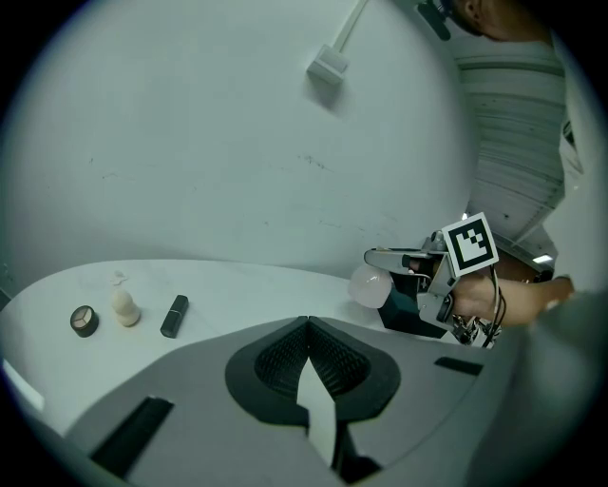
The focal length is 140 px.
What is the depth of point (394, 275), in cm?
24.4
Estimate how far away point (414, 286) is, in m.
0.219
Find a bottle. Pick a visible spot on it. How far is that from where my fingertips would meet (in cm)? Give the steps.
Where the fingertips would meet: pixel (315, 310), depth ≈ 11.0 cm
Bottle: pixel (369, 285), depth ≈ 24.1 cm
Ahead = object depth - fingertip depth = 24.1 - 11.0 = 13.1 cm
Right of the fingertips ≈ 10.5 cm
Down from the fingertips ≈ 2.1 cm
Total distance = √(ahead² + right² + down²) = √(13.1² + 10.5² + 2.1²) = 16.9 cm
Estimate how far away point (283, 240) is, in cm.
41.0
